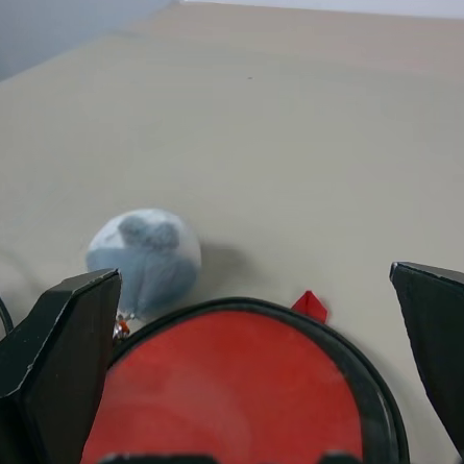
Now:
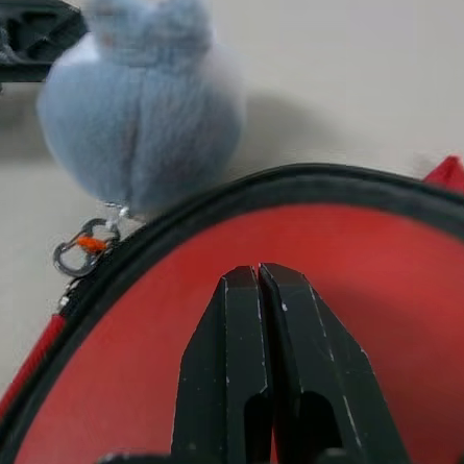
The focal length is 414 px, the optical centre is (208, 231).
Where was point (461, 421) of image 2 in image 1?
[265, 414]
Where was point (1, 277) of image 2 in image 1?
hidden
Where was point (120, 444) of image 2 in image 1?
[104, 430]
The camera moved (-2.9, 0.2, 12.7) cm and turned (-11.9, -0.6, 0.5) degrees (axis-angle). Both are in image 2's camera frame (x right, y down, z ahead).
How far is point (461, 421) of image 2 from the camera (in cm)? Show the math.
Match in image 1: (265, 414)
Lens distortion: small
With the camera's turn undone = (265, 414) rotated by (11.9, 0.6, -0.5) degrees = (267, 318)
Parallax in x = 267 - 461 = -194 px
Pixels from centre = 267 - 208 = 59 px
Depth = (focal length × move right - pixels from centre × move ahead) / parallax = (414 × (-2.9) - 59 × 12.7) / (-194) = (-1200.6 - 749.3) / (-194) = -1949.9 / (-194) = 10.1 cm
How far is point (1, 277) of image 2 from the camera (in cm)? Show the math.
Match in image 1: hidden, so can't triangulate
Estimated depth ≈ 16.4 cm
